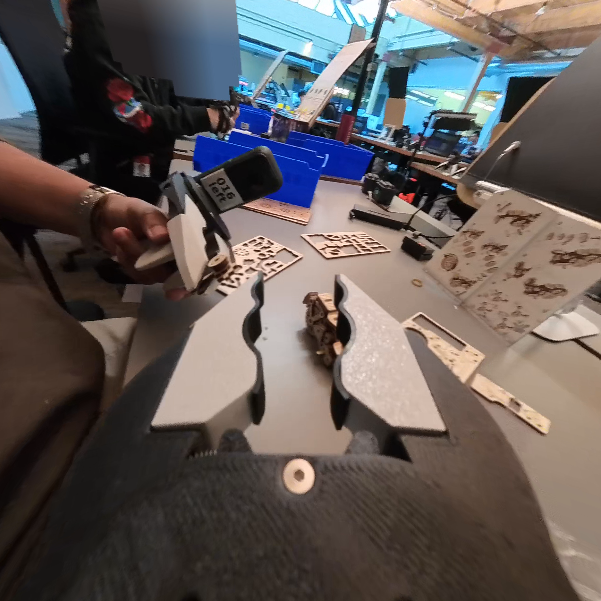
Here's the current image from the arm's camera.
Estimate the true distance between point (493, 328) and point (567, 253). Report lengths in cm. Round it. I get 12 centimeters.
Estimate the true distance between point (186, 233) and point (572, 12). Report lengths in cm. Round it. I get 747 centimeters.
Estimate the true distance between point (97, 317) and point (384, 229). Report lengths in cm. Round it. I get 92 centimeters.
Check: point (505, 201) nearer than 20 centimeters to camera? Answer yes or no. No
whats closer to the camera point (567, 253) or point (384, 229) Point (567, 253) is the nearer one.
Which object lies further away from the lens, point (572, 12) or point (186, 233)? Point (572, 12) is further.
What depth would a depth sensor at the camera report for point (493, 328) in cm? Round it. Point (493, 328) sits about 36 centimeters away.
